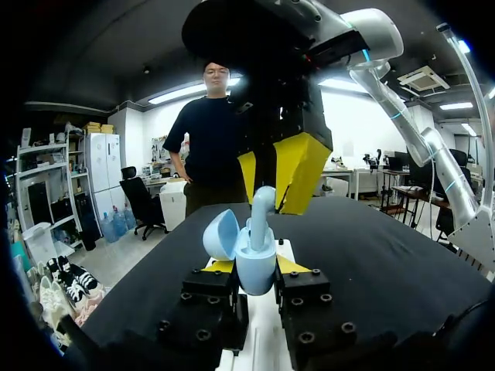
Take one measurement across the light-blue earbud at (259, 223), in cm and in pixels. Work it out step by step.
Physical span: about 3.5 cm
Edge pixels: (255, 249), (267, 185)
Span in pixels = sqrt((267 - 255)^2 + (249 - 185)^2) = 65 px
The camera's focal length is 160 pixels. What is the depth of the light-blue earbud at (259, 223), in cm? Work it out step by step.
Distance = focal length * physical span / span in pixels = 160 * 3.5 / 65 = 8.6 cm
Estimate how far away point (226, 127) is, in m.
0.814
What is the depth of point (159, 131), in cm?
300.1
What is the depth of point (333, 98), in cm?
271.3
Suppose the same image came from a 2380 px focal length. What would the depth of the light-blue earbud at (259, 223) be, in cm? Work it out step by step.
Distance = focal length * physical span / span in pixels = 2380 * 3.5 / 65 = 128.2 cm
